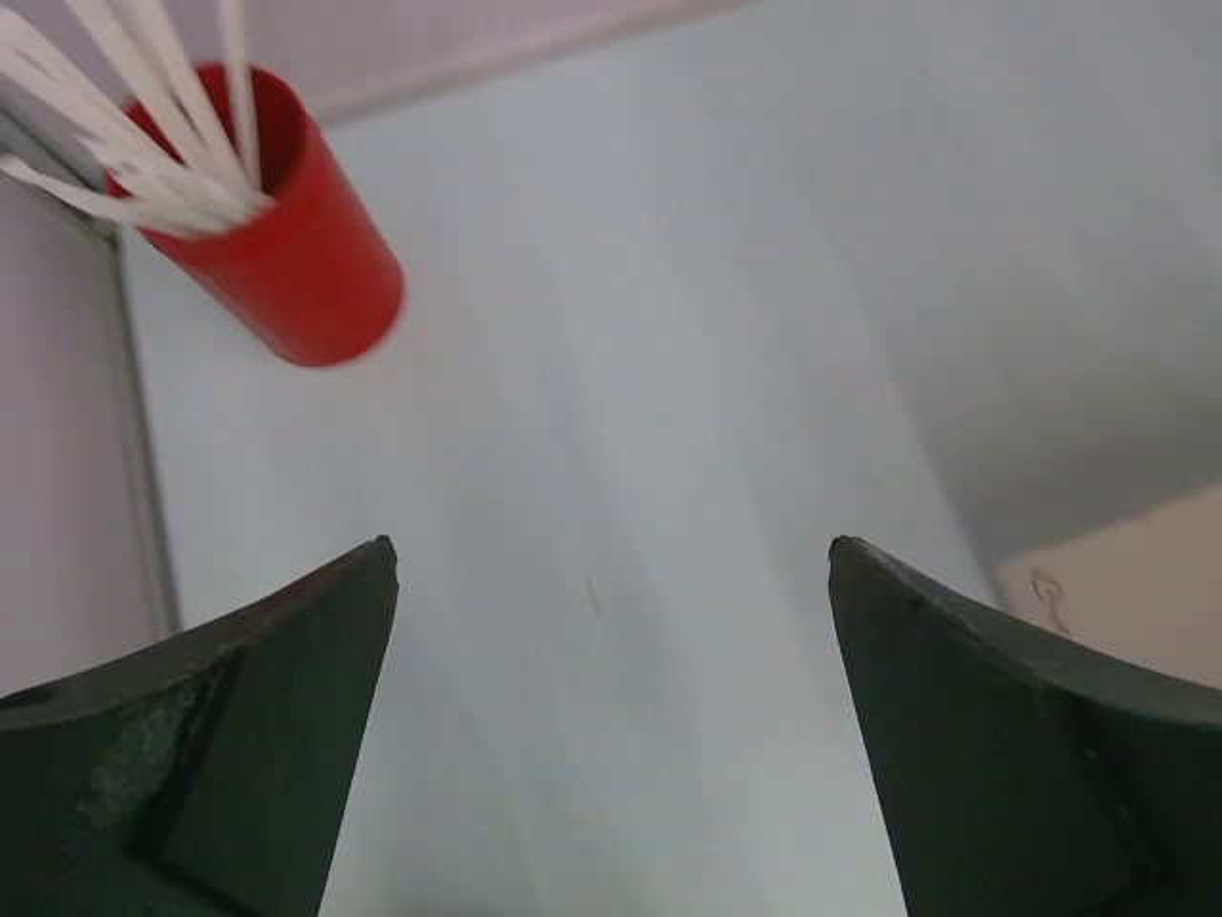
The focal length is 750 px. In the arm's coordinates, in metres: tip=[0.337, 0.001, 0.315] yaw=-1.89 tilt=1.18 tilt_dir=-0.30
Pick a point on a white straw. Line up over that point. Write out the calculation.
White straw: at (243, 109)
Spot straight below the gripper: (643, 645)
Offset right in the image ≈ -0.201 m
Offset up in the image ≈ 0.263 m
Image right, in the arm's axes = (cos(yaw), sin(yaw)) = (cos(-1.89), sin(-1.89)) = (-0.314, -0.949)
Image up, in the arm's axes = (-sin(yaw), cos(yaw)) = (0.949, -0.314)
Move = offset right × image right + offset up × image up = -0.201 × (-0.314, -0.949) + 0.263 × (0.949, -0.314) = (0.313, 0.108) m
Goal = tip + move = (0.337, 0.001) + (0.313, 0.108) = (0.650, 0.109) m
Distance to move = √(0.313² + 0.108²) = 0.331 m
Already lined up (within 0.02 m)? 0.331 ≥ 0.02, so no
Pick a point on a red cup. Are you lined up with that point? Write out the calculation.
Red cup: at (308, 272)
Spot straight below the gripper: (643, 645)
Offset right in the image ≈ -0.174 m
Offset up in the image ≈ 0.189 m
Image right, in the arm's axes = (cos(yaw), sin(yaw)) = (cos(-1.89), sin(-1.89)) = (-0.314, -0.949)
Image up, in the arm's axes = (-sin(yaw), cos(yaw)) = (0.949, -0.314)
Move = offset right × image right + offset up × image up = -0.174 × (-0.314, -0.949) + 0.189 × (0.949, -0.314) = (0.234, 0.106) m
Goal = tip + move = (0.337, 0.001) + (0.234, 0.106) = (0.571, 0.107) m
Distance to move = √(0.234² + 0.106²) = 0.257 m
Lined up (within 0.02 m)? 0.257 ≥ 0.02, so no
